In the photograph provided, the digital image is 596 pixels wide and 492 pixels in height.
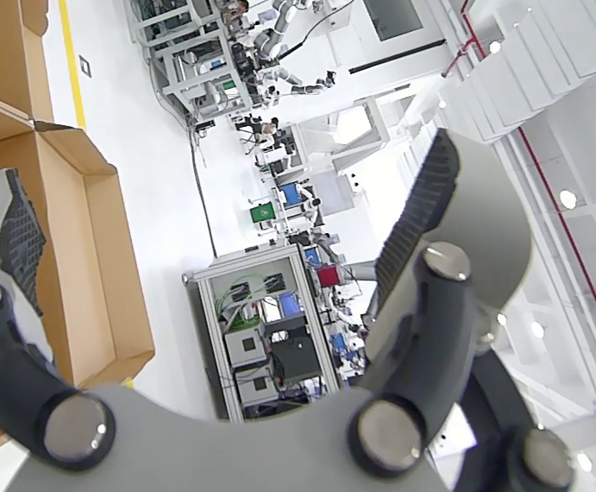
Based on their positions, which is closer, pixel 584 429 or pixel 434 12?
pixel 434 12

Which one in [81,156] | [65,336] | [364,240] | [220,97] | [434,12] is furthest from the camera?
[364,240]

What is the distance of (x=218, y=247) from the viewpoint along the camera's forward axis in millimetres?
4261

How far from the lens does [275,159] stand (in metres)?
6.091

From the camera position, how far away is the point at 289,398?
358.4 cm

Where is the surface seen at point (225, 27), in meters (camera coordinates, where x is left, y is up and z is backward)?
(0.702, 2.062, -3.576)

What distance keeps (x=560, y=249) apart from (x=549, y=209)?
492 millimetres

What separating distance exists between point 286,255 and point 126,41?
2.157 meters

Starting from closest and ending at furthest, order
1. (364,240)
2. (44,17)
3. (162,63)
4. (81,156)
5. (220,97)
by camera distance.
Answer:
(81,156) < (44,17) < (162,63) < (220,97) < (364,240)

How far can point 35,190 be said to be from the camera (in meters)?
0.455

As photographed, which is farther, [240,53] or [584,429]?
[584,429]

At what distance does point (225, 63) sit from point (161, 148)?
3.907ft

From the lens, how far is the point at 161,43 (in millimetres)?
3506

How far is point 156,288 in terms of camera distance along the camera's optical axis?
2.588 meters

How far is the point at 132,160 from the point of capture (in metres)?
2.632

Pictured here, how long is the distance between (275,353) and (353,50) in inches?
165.86

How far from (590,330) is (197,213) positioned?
497.2 centimetres

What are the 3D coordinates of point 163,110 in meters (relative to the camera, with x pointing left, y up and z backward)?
(1.259, 1.219, -3.536)

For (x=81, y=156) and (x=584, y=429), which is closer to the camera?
(x=81, y=156)

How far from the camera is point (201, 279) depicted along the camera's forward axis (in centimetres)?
310.5

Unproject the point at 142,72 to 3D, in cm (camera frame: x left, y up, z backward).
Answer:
(134.7, 145.6, -319.8)

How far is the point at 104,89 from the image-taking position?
7.880ft

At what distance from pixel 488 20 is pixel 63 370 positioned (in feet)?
17.974
